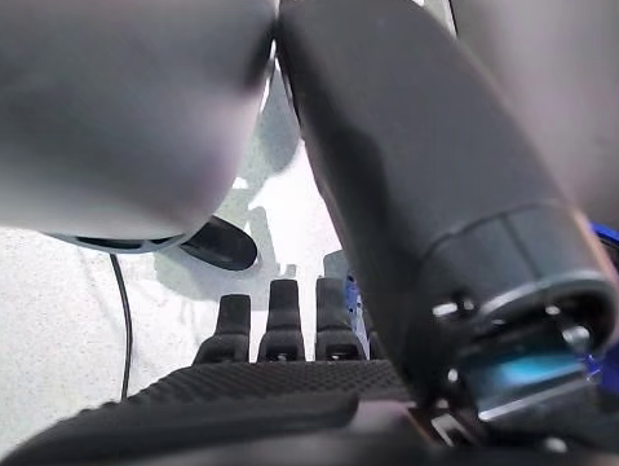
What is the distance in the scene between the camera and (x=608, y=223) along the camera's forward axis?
0.416 metres

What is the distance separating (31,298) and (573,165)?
0.751 metres

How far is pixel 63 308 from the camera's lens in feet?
1.965

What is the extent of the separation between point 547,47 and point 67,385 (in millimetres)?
790

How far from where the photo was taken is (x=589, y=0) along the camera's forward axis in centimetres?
38.0

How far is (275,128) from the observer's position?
64.4cm

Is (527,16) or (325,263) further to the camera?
(325,263)

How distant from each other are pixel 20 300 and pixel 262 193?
1.286 feet

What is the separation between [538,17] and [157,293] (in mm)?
628

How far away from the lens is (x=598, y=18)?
0.376 metres

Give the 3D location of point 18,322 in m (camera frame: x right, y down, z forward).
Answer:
(-0.430, 0.134, 0.589)

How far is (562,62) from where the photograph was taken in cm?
43.5

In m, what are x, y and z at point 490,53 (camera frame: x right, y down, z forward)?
(0.260, -0.257, 0.574)

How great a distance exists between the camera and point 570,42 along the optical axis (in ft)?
1.371

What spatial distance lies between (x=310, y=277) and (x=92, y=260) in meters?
0.336

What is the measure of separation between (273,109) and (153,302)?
35.9 cm

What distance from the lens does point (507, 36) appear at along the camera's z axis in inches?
20.73

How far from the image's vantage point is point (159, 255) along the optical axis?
2.039 feet

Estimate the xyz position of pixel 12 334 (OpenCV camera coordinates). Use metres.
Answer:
(-0.439, 0.151, 0.588)
